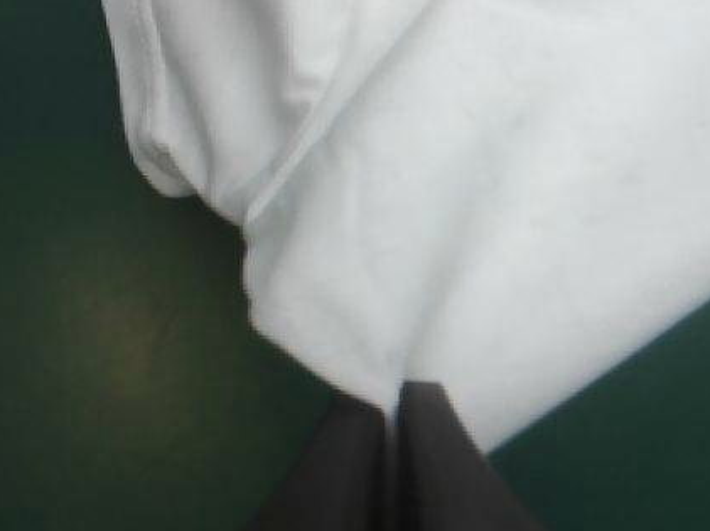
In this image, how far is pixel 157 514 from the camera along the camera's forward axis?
0.258m

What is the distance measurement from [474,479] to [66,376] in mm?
188

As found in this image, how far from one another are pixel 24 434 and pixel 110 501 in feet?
0.106

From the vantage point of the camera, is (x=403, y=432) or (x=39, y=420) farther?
(x=39, y=420)

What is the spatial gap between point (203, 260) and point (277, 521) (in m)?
0.163

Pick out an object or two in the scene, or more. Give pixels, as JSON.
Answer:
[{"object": "T-shirt", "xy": [530, 147]}]

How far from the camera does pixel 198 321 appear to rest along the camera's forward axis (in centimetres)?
24.4

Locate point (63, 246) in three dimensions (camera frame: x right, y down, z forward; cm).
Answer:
(-8.3, -0.6, 24.2)

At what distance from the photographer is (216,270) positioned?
9.45 inches

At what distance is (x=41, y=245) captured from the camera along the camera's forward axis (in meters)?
0.243

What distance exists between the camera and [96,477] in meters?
0.257

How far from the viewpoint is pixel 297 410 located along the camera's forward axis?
24.8cm

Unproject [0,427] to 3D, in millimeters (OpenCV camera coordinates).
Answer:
(-104, 47, 255)

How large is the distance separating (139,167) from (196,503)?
102 mm

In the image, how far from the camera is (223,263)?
240mm

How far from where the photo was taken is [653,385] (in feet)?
0.777

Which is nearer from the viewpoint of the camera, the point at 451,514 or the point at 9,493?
the point at 451,514
